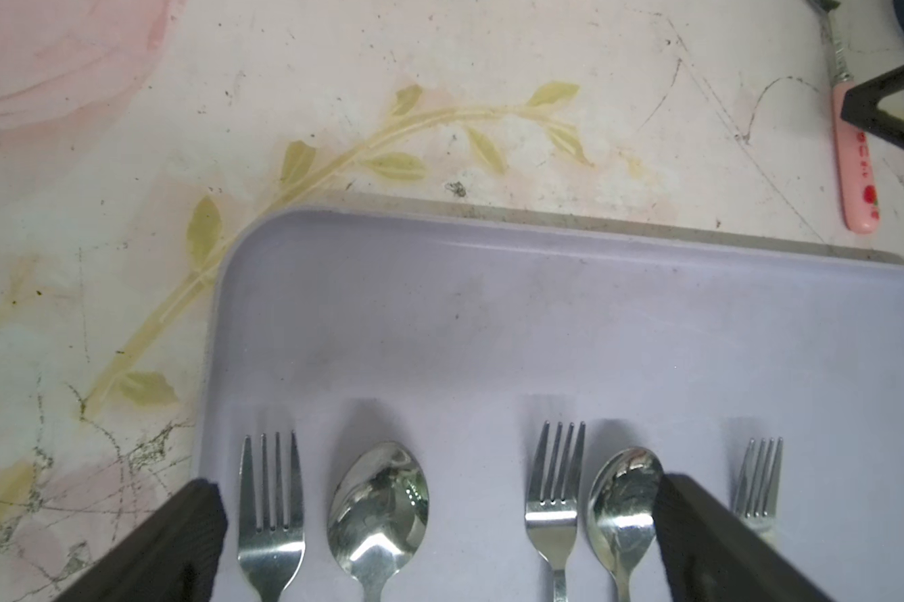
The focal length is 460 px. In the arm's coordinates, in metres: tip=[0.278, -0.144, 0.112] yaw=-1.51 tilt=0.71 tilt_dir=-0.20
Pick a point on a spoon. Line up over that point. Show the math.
Spoon: pixel (376, 524)
Where the gripper would land: (390, 430)
Gap right in the picture ~ -0.006 m
Gap up in the picture ~ -0.029 m
Picture right, in the arm's axes = (cos(yaw), sin(yaw)) = (cos(-1.51), sin(-1.51)) = (0.061, -0.998)
Picture up, in the arm's axes = (-sin(yaw), cos(yaw)) = (0.998, 0.061)
Move = gap right * picture right + gap up * picture up = -0.006 * (0.061, -0.998) + (-0.029) * (0.998, 0.061) = (-0.029, 0.004) m
New position = tip + move = (0.278, -0.144) + (-0.029, 0.004) = (0.249, -0.140) m
Distance to move = sqrt((-0.029)**2 + 0.004**2) = 0.029 m
Already lined up (within 0.02 m)? 0.029 >= 0.02, so no
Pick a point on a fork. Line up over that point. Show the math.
Fork: pixel (273, 533)
Where the gripper would land: (390, 430)
Gap right in the picture ~ -0.043 m
Gap up in the picture ~ -0.032 m
Picture right, in the arm's axes = (cos(yaw), sin(yaw)) = (cos(-1.51), sin(-1.51)) = (0.061, -0.998)
Picture up, in the arm's axes = (-sin(yaw), cos(yaw)) = (0.998, 0.061)
Move = gap right * picture right + gap up * picture up = -0.043 * (0.061, -0.998) + (-0.032) * (0.998, 0.061) = (-0.035, 0.041) m
New position = tip + move = (0.278, -0.144) + (-0.035, 0.041) = (0.243, -0.103) m
Distance to move = sqrt((-0.035)**2 + 0.041**2) = 0.054 m
Already lined up (within 0.02 m)? 0.054 >= 0.02, so no
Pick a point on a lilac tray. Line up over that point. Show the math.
Lilac tray: pixel (426, 333)
Where the gripper would land: (390, 430)
Gap right in the picture ~ 0.015 m
Gap up in the picture ~ 0.037 m
Picture right, in the arm's axes = (cos(yaw), sin(yaw)) = (cos(-1.51), sin(-1.51)) = (0.061, -0.998)
Picture up, in the arm's axes = (-sin(yaw), cos(yaw)) = (0.998, 0.061)
Move = gap right * picture right + gap up * picture up = 0.015 * (0.061, -0.998) + 0.037 * (0.998, 0.061) = (0.038, -0.013) m
New position = tip + move = (0.278, -0.144) + (0.038, -0.013) = (0.316, -0.157) m
Distance to move = sqrt(0.038**2 + (-0.013)**2) = 0.040 m
Already lined up (within 0.02 m)? 0.040 >= 0.02, so no
